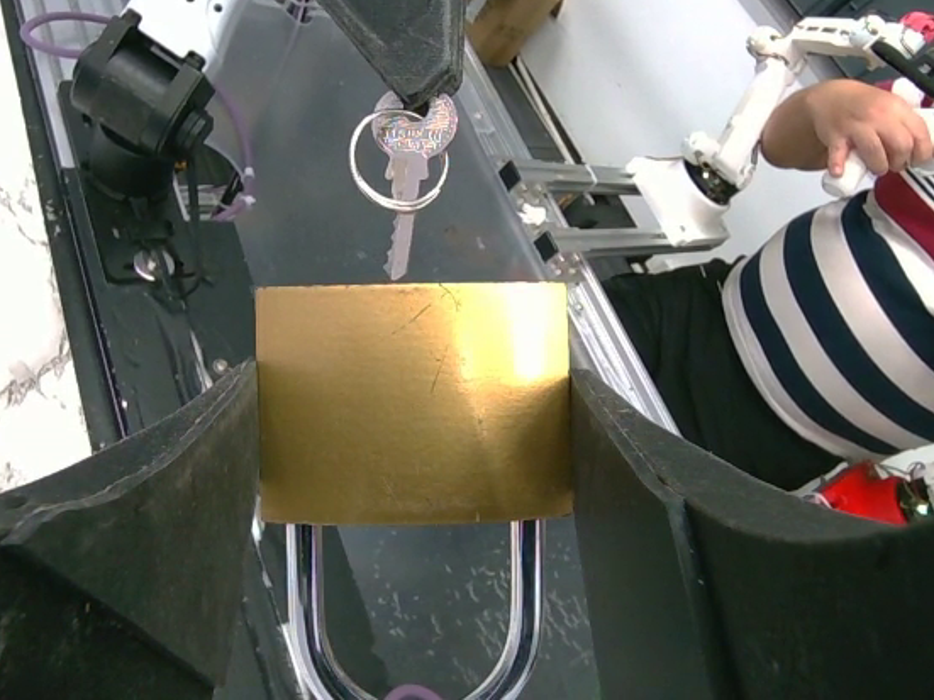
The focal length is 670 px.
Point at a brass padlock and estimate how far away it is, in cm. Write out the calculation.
Pixel: (417, 399)
Edge pixels: (411, 286), (416, 523)
Apparent size = √((416 - 411)² + (523 - 286)²) = 237 px
Real size ≈ 4.8 cm
Depth = focal length · real size / apparent size = 670 · 4.8 / 237 = 13.6 cm
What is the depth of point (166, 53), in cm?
44.3
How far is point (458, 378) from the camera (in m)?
0.134
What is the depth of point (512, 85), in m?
2.843
